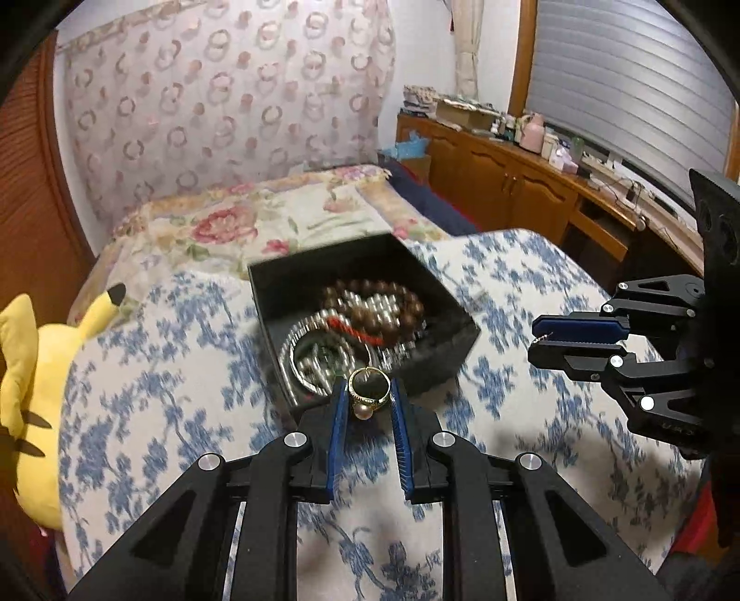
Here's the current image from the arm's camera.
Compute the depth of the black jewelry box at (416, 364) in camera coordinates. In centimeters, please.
16.0
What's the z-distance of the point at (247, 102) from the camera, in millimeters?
1311
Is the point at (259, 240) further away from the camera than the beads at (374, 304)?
Yes.
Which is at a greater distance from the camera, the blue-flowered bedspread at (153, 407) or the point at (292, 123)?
point at (292, 123)
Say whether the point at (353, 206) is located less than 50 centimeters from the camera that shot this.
No.
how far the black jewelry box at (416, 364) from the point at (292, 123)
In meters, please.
1.990
